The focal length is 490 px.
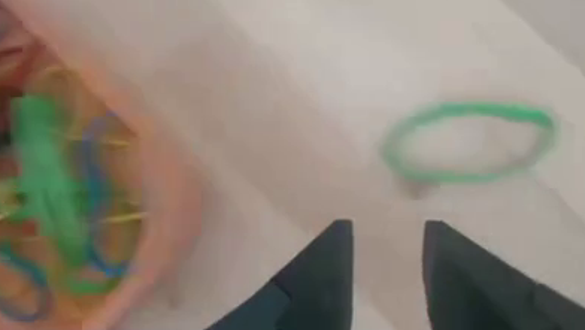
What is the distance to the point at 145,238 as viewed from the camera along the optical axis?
0.22 meters

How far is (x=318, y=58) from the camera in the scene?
0.22 m

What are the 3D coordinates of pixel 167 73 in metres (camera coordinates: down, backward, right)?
(-0.043, -0.235, -0.058)

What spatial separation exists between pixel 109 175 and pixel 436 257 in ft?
0.56

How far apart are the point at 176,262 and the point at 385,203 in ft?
0.33

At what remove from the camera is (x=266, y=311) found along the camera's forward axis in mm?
67

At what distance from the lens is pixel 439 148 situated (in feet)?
0.70

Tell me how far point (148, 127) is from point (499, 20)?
0.554ft

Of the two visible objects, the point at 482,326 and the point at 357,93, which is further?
the point at 357,93

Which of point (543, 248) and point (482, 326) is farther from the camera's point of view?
point (543, 248)

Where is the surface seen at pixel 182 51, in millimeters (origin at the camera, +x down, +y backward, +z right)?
(-53, -235, -51)

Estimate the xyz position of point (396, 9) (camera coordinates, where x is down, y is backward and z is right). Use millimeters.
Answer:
(-71, -219, 48)

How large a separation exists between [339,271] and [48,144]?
0.17 meters

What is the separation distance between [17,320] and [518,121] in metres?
0.24

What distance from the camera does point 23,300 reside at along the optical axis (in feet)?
0.77

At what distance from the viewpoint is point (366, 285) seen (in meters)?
0.22

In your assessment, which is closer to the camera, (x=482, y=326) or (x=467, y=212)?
(x=482, y=326)

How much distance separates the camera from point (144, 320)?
0.23 meters

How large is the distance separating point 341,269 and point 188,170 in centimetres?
15.9

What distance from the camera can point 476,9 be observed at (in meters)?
0.21

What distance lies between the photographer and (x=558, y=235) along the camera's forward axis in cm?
20.3
